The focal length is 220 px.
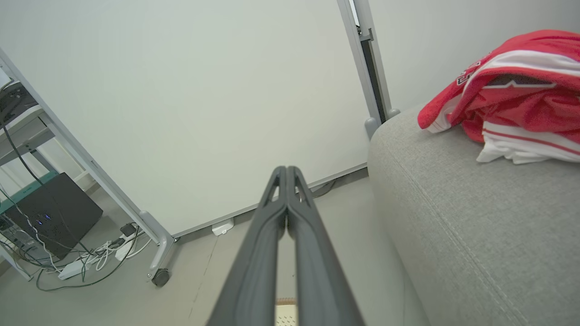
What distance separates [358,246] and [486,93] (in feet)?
1.76

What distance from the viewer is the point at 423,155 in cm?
33.5

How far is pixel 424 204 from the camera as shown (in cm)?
28.8

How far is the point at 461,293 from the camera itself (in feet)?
0.70

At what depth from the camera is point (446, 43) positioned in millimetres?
649

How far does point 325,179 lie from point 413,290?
0.46 m

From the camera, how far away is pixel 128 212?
1046 millimetres

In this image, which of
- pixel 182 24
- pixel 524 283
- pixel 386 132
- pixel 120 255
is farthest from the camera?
pixel 120 255

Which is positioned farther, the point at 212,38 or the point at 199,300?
the point at 199,300

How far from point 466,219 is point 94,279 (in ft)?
5.14

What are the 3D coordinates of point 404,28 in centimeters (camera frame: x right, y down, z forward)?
(32.7, -38.7, 62.7)

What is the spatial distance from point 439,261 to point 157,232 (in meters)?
1.04

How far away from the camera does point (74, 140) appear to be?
2.465ft

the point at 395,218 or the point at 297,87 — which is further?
the point at 297,87

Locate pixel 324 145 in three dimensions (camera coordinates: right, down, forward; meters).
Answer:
(0.122, -0.063, 0.801)

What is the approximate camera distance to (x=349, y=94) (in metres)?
0.72

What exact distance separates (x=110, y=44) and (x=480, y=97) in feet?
2.84

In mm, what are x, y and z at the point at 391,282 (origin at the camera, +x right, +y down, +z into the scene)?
(248, 293, 540)

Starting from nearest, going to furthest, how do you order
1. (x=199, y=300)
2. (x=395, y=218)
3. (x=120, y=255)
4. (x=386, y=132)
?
(x=395, y=218)
(x=386, y=132)
(x=199, y=300)
(x=120, y=255)

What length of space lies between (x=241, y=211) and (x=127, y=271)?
2.198ft

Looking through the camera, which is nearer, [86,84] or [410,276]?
[410,276]

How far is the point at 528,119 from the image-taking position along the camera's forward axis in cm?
21.2

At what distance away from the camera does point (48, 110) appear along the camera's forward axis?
2.289 ft
